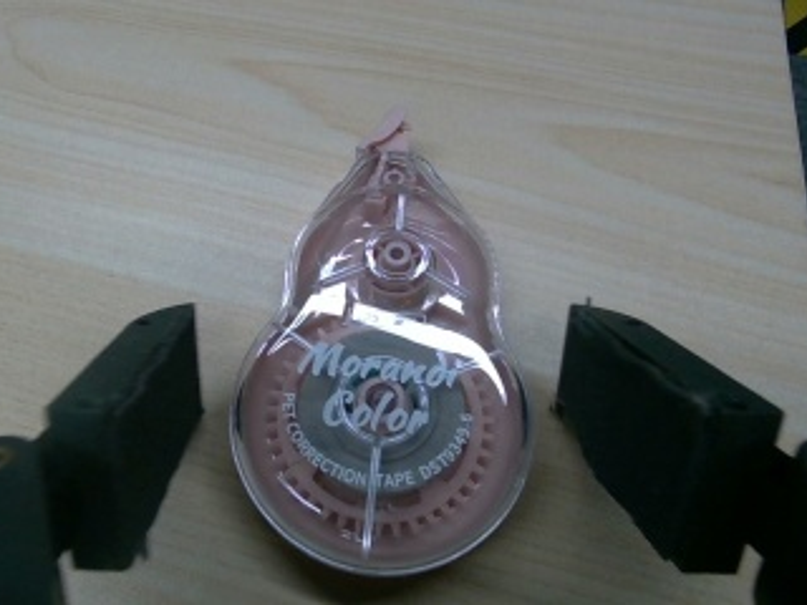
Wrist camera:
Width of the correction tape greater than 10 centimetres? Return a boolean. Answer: False
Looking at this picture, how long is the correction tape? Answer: Approximately 7.3 centimetres
